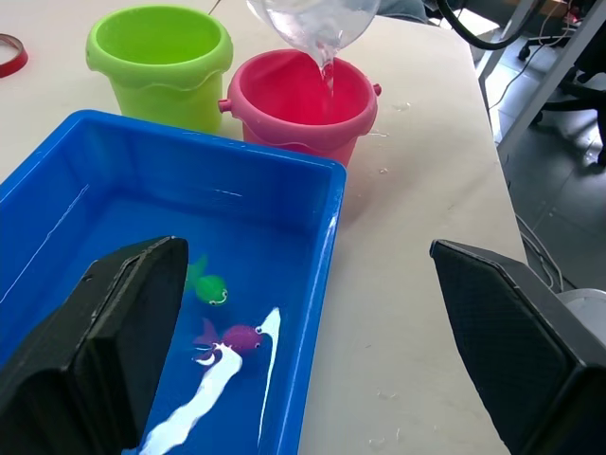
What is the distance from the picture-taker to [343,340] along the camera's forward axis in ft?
0.783

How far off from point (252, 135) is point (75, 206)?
0.129 meters

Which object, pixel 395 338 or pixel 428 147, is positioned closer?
pixel 395 338

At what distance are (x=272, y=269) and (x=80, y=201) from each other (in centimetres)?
13.9

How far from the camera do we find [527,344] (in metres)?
0.062

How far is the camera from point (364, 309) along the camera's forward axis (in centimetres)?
25.7

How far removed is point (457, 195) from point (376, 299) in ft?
0.518

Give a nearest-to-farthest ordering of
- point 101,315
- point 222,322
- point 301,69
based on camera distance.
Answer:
1. point 101,315
2. point 222,322
3. point 301,69

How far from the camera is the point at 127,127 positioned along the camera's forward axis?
24.3cm

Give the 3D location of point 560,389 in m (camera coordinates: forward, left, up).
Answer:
(0.057, -0.041, -0.025)

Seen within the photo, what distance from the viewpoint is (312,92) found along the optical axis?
31.9cm

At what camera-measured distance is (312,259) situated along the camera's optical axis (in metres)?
0.202

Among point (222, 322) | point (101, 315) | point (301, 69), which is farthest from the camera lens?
point (301, 69)

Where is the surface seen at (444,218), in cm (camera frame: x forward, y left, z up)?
(33.5, -13.1, 0.7)

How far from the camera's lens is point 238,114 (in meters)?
0.259

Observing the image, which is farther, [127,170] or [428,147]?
[428,147]

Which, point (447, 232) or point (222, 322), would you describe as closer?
point (222, 322)

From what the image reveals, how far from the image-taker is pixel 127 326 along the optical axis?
0.060m

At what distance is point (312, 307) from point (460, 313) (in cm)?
10.6

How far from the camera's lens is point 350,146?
27.7 centimetres

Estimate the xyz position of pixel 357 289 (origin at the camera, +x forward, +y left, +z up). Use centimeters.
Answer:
(26.6, -4.1, -4.5)

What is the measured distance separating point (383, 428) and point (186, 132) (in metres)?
0.220

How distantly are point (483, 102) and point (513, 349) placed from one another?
0.485m
